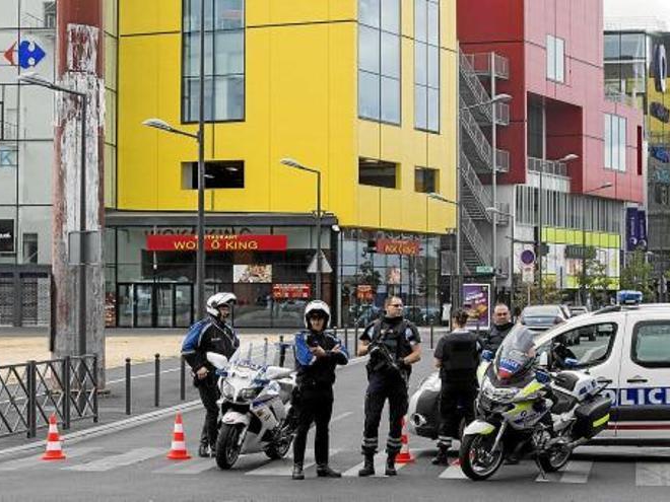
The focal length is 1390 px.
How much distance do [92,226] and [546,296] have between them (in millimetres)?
51521

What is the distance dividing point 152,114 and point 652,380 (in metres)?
56.2

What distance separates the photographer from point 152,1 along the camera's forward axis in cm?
6991

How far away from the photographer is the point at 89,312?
972 inches

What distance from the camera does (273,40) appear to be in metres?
67.3

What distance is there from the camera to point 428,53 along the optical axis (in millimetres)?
72054

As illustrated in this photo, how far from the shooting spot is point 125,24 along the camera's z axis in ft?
231

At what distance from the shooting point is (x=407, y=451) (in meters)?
16.0

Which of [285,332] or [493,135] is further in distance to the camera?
[493,135]

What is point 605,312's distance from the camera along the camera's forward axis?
1569 cm

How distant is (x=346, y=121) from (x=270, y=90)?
13.6 ft

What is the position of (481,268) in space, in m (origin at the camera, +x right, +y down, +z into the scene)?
(6.31, 0.74, 59.79)

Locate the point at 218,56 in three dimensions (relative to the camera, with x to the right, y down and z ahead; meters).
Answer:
(-5.72, -9.59, 68.19)

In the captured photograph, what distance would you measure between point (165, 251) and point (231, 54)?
33.5ft

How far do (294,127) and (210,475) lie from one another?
53.2 metres

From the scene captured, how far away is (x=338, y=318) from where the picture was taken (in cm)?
6513

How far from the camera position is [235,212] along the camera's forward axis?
6720 cm

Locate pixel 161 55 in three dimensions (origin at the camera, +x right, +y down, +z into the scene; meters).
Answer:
(-8.69, -9.83, 69.54)

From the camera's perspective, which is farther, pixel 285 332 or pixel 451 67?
pixel 451 67

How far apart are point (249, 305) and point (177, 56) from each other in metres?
13.5
